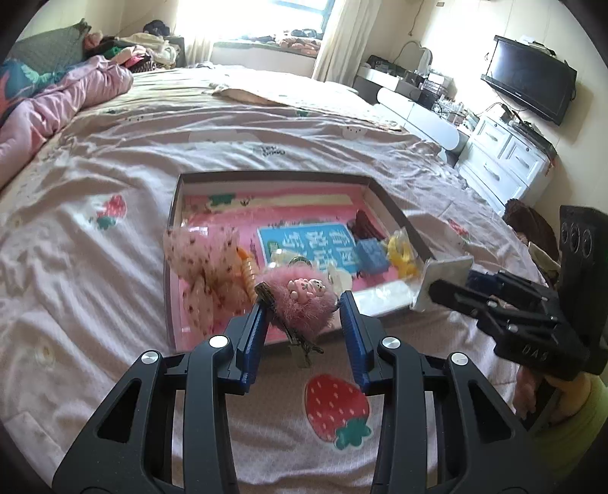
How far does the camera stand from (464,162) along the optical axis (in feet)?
4.031

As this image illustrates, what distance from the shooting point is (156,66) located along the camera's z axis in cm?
126.0

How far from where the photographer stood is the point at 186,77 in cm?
92.6

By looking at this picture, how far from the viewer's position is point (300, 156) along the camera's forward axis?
43.1cm

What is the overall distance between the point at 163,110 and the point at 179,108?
0.045 m

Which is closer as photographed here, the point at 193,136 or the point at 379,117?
the point at 193,136

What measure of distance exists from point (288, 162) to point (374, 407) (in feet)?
1.300

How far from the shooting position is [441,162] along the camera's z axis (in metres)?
0.692

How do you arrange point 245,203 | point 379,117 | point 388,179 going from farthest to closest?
point 379,117
point 388,179
point 245,203

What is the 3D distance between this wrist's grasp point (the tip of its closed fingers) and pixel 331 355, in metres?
0.097

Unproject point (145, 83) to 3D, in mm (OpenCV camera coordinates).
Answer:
(-821, -829, 792)

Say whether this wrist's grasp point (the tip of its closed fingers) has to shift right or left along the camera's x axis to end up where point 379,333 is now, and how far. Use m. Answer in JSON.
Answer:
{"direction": "right", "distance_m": 0.030}

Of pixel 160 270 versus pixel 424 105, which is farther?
pixel 424 105

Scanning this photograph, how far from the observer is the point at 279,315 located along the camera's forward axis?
0.099 metres

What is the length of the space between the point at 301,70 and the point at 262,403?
295.1 cm

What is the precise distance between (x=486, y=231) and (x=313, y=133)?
1.596ft

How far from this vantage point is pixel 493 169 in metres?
1.014

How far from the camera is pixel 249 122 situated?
494 mm

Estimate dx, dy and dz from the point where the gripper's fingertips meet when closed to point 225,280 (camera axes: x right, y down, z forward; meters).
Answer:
(-0.067, -0.002, 0.065)

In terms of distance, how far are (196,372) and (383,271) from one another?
9.44 inches

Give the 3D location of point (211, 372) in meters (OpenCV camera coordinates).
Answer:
(-0.029, 0.041, 0.061)

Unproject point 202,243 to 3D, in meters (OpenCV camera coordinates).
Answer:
(-0.084, 0.001, 0.184)

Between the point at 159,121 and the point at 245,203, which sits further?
the point at 159,121

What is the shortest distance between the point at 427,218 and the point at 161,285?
0.395 meters

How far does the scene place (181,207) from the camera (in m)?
0.267

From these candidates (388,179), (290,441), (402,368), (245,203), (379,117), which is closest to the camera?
(402,368)

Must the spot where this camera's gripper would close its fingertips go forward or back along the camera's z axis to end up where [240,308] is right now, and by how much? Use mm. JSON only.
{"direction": "forward", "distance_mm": 61}
